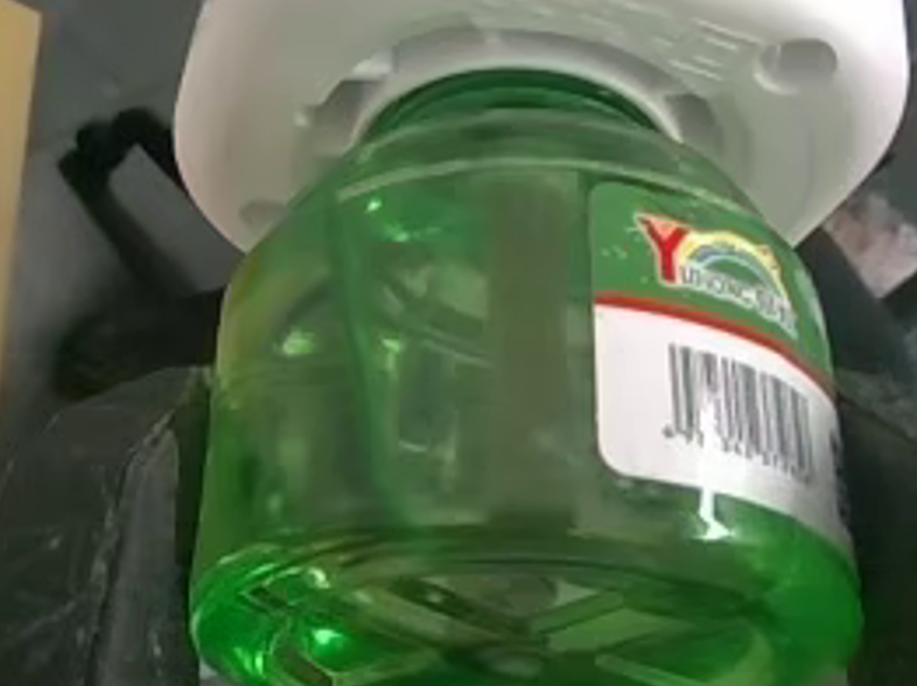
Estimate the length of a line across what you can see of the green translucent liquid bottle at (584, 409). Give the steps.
Physical size ≈ 3.9 cm
Edges: (215, 409), (834, 409)
Size in the image = 834 - 215 = 619 px
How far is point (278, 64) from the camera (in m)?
0.102
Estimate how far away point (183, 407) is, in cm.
8.9
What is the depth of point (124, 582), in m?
0.072
